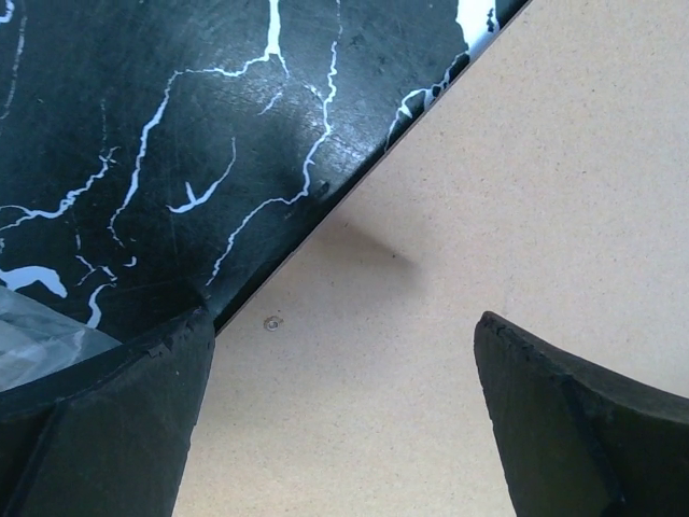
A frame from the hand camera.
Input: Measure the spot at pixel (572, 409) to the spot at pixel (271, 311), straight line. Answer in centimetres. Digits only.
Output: 9.9
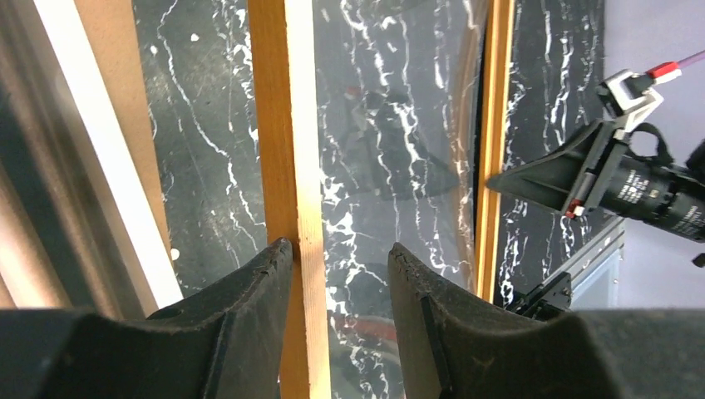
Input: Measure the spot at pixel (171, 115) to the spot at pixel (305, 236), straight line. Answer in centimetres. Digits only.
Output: 15.1
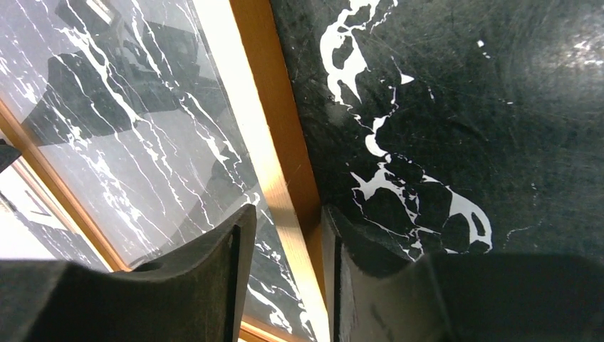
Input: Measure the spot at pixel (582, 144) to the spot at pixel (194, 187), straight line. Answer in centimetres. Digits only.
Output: 19.1
